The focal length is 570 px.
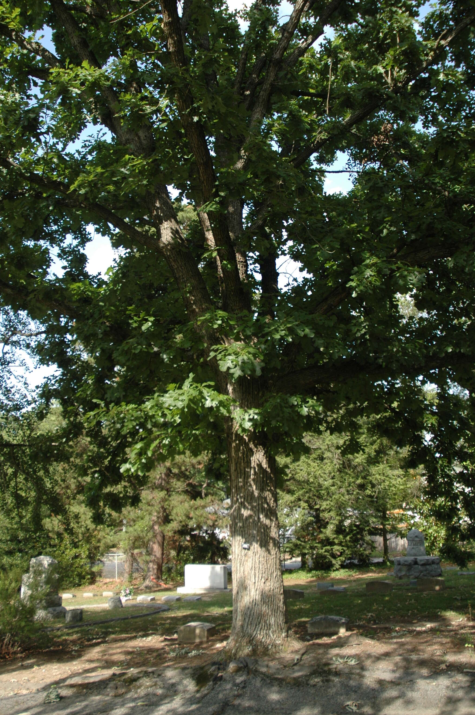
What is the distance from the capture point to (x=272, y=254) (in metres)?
10.1

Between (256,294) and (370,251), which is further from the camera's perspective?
(256,294)

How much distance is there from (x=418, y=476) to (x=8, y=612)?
63.3 feet

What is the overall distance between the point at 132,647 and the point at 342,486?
580 inches

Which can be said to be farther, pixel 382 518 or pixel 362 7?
pixel 382 518

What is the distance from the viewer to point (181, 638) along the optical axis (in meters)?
9.23

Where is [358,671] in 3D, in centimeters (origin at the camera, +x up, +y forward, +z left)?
(-351, 646, -135)

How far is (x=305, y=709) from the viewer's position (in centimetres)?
567

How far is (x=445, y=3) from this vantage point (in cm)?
885

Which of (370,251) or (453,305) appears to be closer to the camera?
(370,251)

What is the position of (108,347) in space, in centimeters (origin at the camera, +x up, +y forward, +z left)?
(15, 884, 201)

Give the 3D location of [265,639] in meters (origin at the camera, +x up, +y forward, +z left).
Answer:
(-3.55, 7.25, -0.36)

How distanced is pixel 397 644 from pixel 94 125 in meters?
9.04

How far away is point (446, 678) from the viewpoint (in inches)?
232

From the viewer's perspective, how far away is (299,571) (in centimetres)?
2592

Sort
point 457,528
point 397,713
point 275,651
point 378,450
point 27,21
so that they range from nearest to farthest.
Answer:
1. point 397,713
2. point 275,651
3. point 27,21
4. point 457,528
5. point 378,450

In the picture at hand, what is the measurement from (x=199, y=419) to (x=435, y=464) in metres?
5.69

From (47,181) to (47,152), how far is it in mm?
830

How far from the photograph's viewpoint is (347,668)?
6614 millimetres

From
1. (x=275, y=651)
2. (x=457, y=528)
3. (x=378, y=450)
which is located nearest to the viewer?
(x=275, y=651)

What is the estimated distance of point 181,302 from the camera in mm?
9459

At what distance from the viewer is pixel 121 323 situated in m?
9.42

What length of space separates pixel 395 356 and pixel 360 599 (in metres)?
7.72
